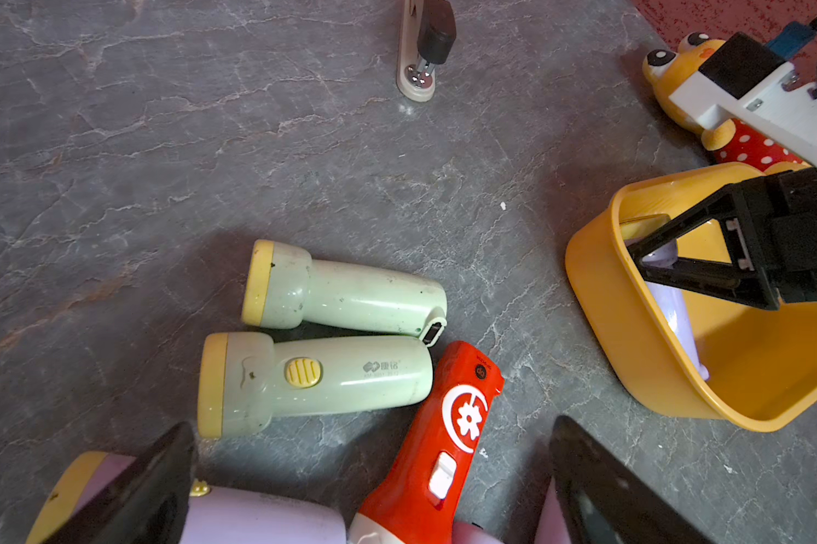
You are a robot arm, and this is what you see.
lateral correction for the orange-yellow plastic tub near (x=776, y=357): Right.
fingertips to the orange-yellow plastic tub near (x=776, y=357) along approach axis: 6 in.
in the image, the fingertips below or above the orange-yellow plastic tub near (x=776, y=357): Below.
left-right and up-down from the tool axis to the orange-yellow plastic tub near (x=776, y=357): 12 in to the right, 5 in down.
